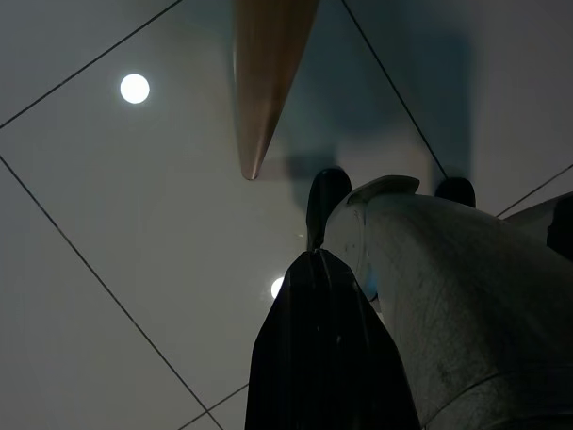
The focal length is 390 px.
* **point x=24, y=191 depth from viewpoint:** 61.1 centimetres
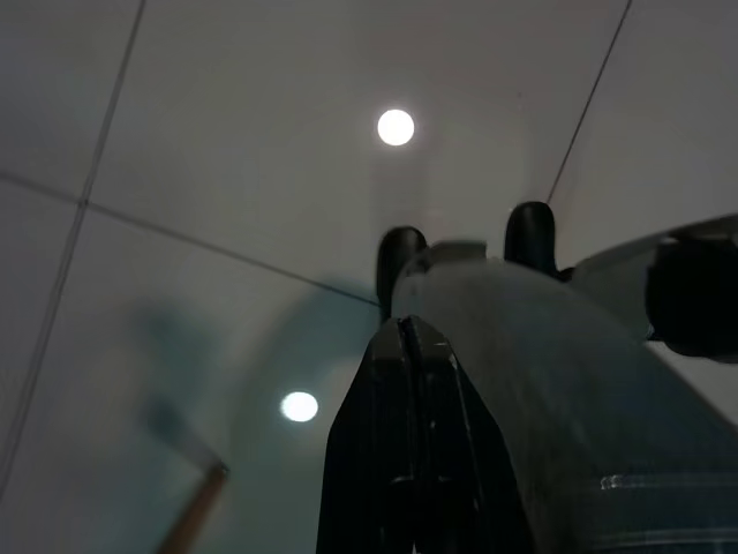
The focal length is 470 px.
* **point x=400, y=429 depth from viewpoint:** 7.5 centimetres
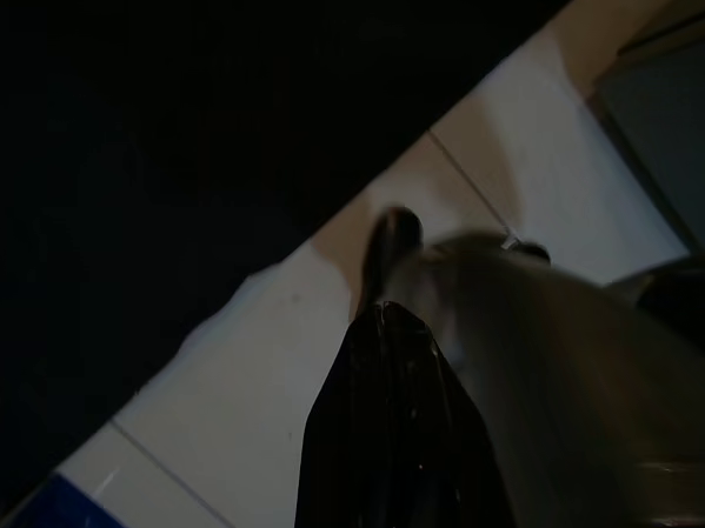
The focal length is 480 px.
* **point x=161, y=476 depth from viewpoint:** 71.1 centimetres
